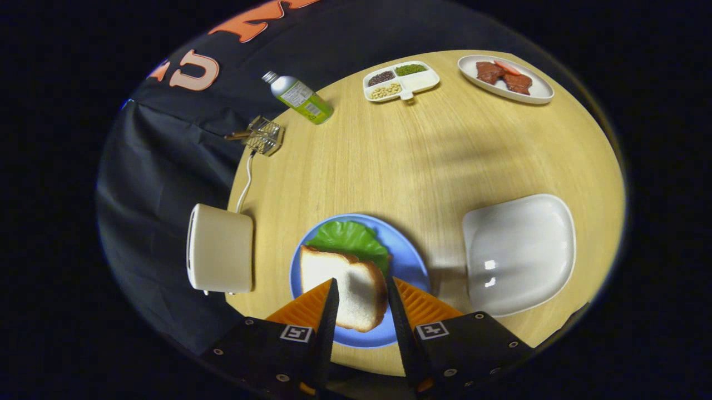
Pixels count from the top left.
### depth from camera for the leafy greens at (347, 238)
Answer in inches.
9.0 inches

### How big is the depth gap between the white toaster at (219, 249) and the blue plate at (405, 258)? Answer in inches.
4.4 inches

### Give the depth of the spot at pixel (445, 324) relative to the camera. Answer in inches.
2.5 inches

